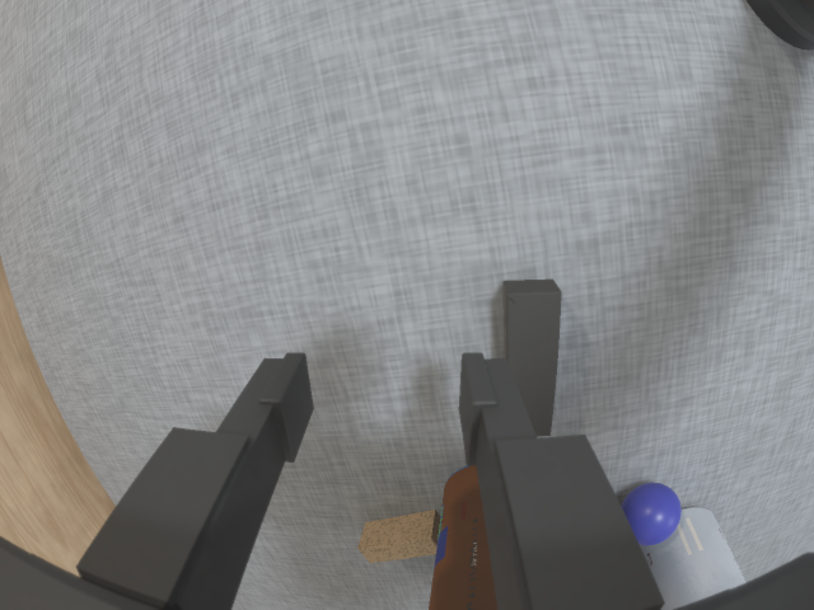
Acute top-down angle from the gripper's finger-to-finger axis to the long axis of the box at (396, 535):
25 degrees
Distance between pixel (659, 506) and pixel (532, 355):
13.7 cm
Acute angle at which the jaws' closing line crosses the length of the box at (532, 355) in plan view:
86 degrees
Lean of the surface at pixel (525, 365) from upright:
90 degrees
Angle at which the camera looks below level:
68 degrees
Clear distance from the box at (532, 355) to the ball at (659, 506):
8.6 cm
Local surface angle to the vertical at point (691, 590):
0 degrees
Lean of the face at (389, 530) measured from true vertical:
0 degrees
